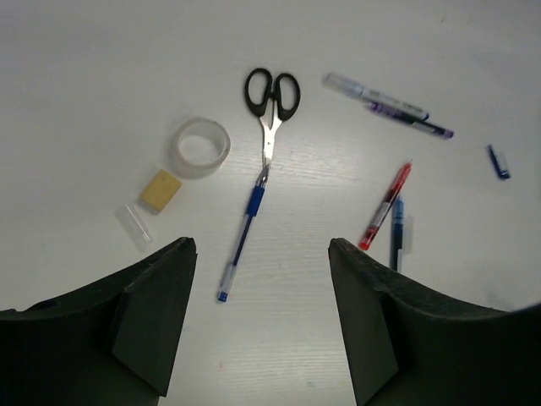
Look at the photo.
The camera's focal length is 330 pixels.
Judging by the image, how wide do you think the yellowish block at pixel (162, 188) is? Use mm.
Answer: 22 millimetres.
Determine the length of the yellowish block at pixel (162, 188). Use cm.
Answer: 3.2 centimetres.
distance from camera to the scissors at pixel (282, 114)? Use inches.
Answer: 13.3 inches.
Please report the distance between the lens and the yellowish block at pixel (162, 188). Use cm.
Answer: 29.1 centimetres.
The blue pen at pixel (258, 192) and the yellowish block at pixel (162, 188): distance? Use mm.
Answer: 88 millimetres.
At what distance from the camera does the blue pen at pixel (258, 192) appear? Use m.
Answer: 0.319 metres.
